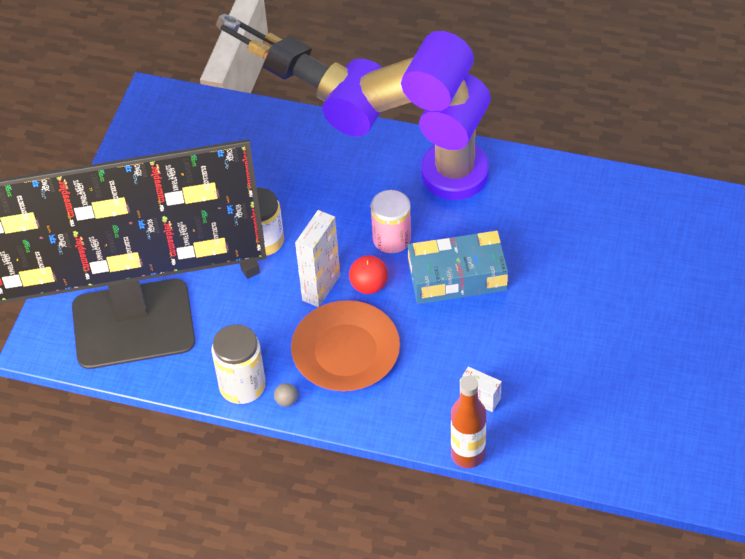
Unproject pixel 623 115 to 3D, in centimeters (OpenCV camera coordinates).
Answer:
(67.8, -44.3, 468.8)

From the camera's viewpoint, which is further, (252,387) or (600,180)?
(600,180)

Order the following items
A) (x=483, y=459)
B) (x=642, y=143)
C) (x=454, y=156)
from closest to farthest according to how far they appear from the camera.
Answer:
(x=483, y=459) → (x=454, y=156) → (x=642, y=143)

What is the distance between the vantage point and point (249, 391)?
122.37 inches

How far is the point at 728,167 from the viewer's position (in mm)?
4569

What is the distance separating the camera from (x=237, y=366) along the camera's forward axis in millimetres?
3040

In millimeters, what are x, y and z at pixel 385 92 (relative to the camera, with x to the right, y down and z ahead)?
(25, -349, 3238)

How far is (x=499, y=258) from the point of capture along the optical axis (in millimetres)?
3231

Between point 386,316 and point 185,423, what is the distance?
1.10 metres

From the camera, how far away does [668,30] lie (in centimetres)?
486.4

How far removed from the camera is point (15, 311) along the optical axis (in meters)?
4.38

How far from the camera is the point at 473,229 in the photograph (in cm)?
335.5

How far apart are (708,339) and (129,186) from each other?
1.09m

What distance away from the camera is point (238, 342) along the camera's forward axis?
304.9 cm

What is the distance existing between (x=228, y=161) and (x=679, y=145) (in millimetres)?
2003

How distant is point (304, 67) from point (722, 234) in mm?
861

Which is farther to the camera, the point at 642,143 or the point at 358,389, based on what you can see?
the point at 642,143
